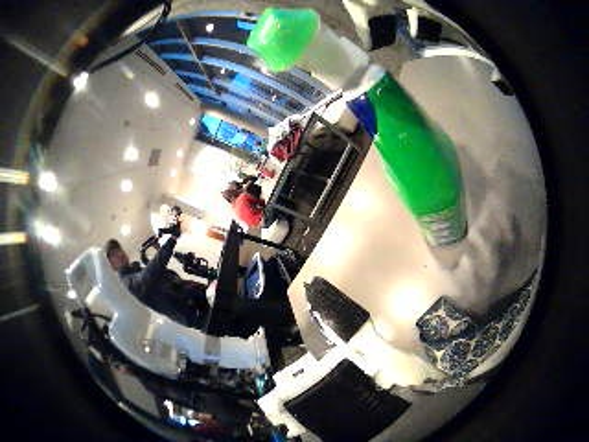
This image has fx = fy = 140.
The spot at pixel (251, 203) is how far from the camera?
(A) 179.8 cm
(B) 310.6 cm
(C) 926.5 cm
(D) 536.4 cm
(A)
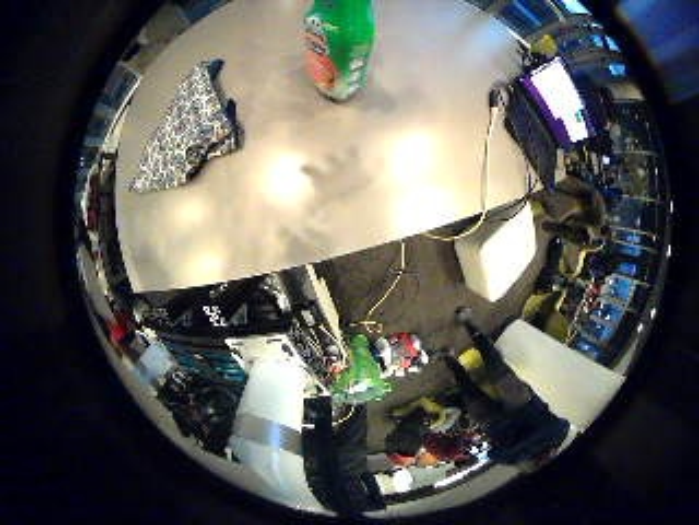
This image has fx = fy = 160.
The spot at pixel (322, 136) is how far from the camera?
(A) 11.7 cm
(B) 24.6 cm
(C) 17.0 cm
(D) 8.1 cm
(B)
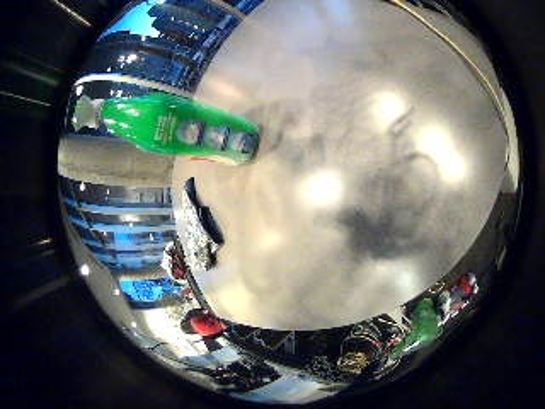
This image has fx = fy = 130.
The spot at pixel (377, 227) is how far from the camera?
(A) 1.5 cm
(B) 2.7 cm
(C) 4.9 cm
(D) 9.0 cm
(D)
